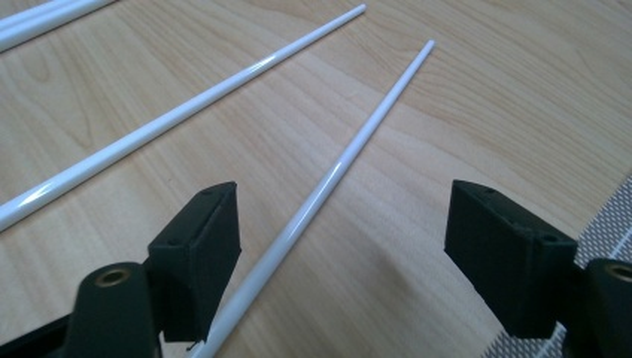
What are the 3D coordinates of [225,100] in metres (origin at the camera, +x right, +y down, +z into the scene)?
(-0.043, -0.037, 0.154)

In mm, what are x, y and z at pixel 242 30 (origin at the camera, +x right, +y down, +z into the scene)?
(-40, -81, 176)

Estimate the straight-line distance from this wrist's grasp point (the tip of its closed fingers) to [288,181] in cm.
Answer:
3.2

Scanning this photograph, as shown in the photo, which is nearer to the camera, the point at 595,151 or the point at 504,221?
the point at 504,221

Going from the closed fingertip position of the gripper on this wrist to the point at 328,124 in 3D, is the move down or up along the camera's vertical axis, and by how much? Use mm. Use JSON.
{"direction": "up", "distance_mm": 32}

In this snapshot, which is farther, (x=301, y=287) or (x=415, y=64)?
(x=415, y=64)

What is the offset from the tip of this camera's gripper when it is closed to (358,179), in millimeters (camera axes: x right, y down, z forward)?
(10, -6, 26)

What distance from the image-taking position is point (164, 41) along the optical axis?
17.0cm

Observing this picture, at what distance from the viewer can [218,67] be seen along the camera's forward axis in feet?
0.536

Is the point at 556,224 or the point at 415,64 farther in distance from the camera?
the point at 415,64

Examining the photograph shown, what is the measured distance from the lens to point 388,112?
0.156 metres

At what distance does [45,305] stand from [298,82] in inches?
5.29

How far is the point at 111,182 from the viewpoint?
133 mm

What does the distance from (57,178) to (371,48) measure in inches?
6.23

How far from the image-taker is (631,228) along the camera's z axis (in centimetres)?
13.4

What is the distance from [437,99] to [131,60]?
0.155 m

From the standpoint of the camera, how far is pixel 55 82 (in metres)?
0.154

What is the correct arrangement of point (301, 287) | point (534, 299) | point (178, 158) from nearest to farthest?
1. point (534, 299)
2. point (301, 287)
3. point (178, 158)

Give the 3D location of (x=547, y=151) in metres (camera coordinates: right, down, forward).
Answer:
(0.108, -0.013, 0.150)

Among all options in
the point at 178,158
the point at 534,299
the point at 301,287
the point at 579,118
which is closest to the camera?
the point at 534,299

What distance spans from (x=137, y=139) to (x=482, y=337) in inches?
6.13

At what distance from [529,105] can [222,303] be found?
0.169 m

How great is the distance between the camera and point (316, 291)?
0.385ft

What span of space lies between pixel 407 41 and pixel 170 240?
165 millimetres

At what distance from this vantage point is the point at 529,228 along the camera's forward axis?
67 millimetres

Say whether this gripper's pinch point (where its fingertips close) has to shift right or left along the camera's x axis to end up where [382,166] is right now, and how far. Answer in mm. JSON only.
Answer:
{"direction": "right", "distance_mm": 20}

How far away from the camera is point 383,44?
0.176 metres
